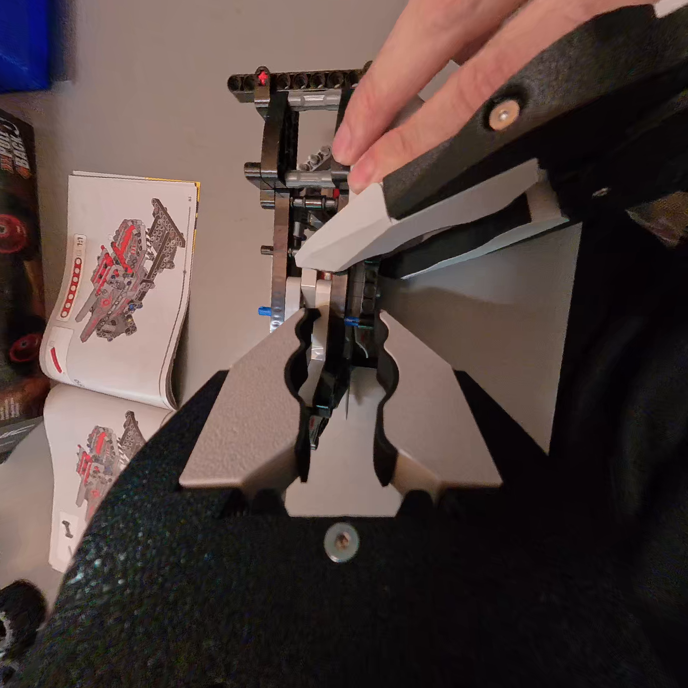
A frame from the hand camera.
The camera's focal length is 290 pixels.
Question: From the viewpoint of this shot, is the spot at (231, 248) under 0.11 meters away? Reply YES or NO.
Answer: NO

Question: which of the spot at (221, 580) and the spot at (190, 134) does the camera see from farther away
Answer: spot at (190, 134)

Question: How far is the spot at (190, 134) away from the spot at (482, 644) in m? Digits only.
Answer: 0.316

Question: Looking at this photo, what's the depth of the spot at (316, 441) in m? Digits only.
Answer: 0.167

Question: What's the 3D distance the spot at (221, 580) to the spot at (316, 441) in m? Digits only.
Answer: 0.123

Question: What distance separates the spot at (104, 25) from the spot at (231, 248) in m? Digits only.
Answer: 0.212

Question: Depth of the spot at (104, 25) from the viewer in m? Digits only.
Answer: 0.236

